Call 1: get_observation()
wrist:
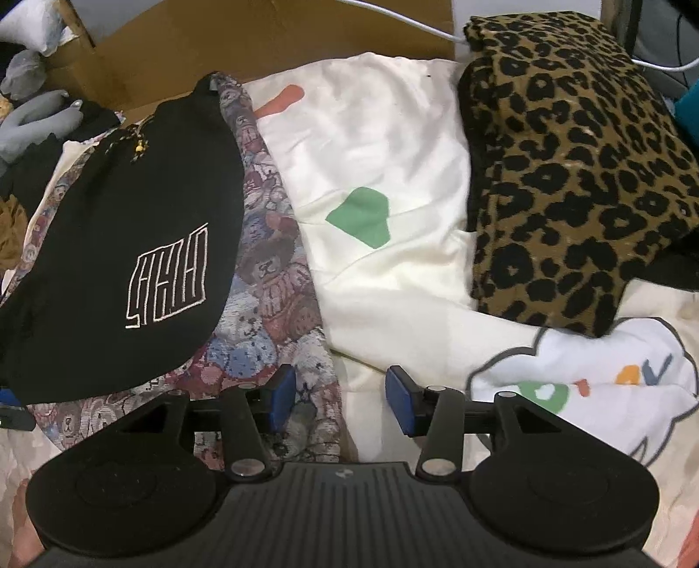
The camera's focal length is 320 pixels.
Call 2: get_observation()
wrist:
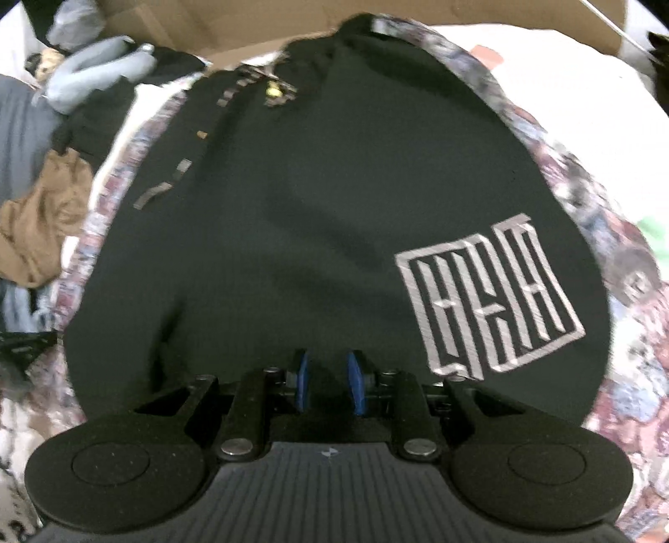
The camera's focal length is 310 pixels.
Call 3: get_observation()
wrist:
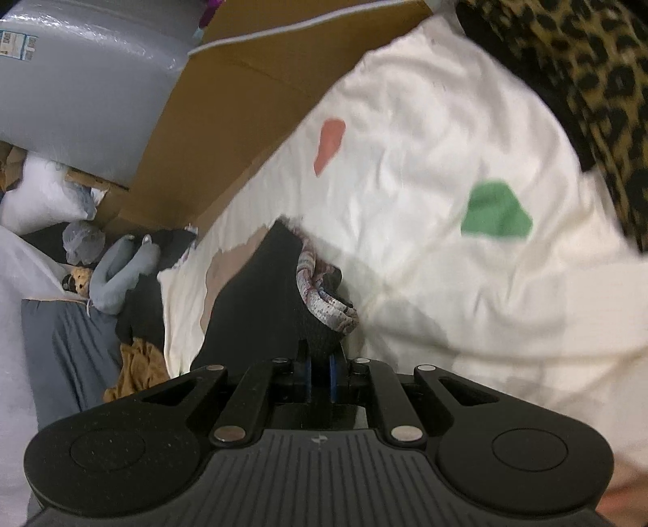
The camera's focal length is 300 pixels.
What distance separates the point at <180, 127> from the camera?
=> 502 millimetres
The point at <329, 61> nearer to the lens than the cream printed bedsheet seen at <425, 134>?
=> no
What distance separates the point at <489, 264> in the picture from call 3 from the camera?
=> 176 millimetres
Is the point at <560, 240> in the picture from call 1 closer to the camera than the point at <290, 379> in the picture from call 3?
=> no
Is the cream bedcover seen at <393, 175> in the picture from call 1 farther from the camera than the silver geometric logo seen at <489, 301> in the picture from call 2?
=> yes
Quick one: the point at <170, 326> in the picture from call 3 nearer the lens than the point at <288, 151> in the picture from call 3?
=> no
